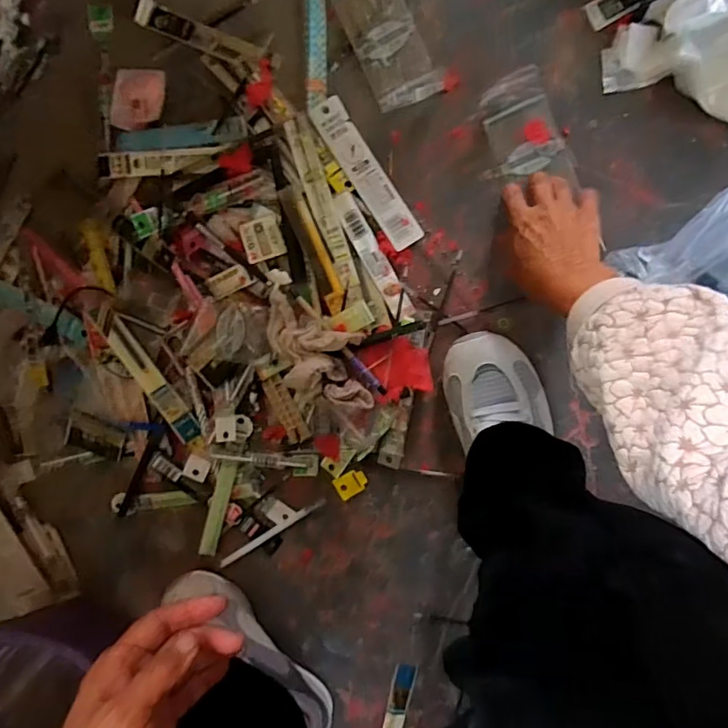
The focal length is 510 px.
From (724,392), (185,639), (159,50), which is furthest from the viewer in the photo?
(159,50)

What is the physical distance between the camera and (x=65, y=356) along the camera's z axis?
23.17 inches

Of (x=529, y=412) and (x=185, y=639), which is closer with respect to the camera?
(x=185, y=639)

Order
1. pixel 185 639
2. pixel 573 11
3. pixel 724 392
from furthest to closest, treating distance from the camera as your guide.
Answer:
1. pixel 573 11
2. pixel 185 639
3. pixel 724 392

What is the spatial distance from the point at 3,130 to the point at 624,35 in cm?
66.8

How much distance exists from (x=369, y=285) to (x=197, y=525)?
13.72 inches

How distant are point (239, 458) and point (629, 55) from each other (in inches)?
22.79

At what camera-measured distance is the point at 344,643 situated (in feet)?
1.997

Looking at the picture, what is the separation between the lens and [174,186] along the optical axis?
0.562 metres

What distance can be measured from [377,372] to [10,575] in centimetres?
54.5

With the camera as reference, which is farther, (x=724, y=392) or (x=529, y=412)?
(x=529, y=412)

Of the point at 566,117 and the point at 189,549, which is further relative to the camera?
the point at 189,549

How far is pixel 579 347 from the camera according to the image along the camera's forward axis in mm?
367

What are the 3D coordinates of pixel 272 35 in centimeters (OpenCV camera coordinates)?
(-9.6, -34.4, 53.4)

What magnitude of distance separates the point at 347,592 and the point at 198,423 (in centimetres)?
26.5

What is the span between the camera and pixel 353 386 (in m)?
0.526

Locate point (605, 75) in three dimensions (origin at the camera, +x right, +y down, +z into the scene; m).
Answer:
(0.240, -0.286, 0.506)

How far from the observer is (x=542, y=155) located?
520 mm

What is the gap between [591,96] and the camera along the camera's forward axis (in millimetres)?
513

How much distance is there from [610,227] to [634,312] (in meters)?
0.233

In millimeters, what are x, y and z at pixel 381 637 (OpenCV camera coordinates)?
(21, 328, 613)

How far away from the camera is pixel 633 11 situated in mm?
487

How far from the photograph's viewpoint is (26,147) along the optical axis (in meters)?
0.592
